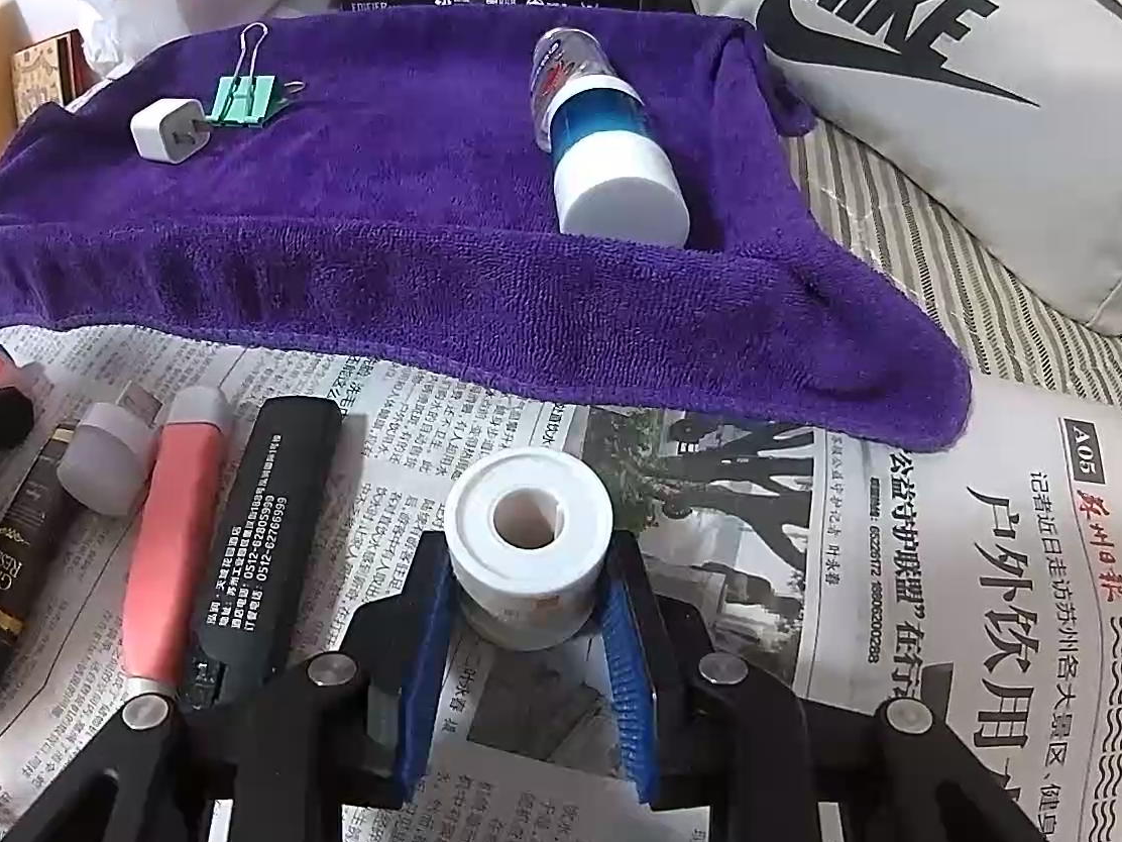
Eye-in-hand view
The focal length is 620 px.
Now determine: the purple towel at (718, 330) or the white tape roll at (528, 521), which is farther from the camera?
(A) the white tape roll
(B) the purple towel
(B)
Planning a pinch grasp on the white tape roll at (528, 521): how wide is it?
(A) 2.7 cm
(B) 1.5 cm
(A)
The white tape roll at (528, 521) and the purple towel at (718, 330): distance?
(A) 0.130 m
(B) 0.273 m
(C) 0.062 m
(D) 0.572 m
(C)
